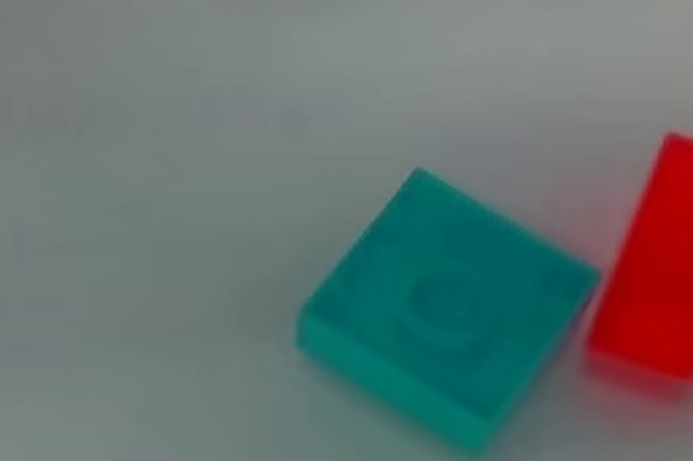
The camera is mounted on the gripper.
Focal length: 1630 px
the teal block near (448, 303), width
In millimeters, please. around 32 millimeters
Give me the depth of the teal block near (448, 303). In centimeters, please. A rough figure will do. around 23 centimeters
